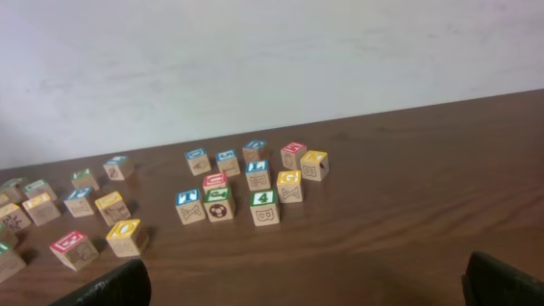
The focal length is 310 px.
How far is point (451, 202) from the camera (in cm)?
36.9
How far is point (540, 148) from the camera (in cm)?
44.2
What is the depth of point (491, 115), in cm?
55.3
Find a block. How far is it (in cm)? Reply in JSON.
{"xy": [110, 203], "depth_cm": 40.6}
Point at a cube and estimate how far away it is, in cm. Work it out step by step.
Pixel: (74, 249)
Edge pixels: (64, 236), (85, 265)
Apparent span = √((85 − 64)² + (265 − 236)²) = 36 px
True span ≈ 4.0 cm
Depth = focal length × true span / apparent span = 310 × 4.0 / 36 = 34.4 cm
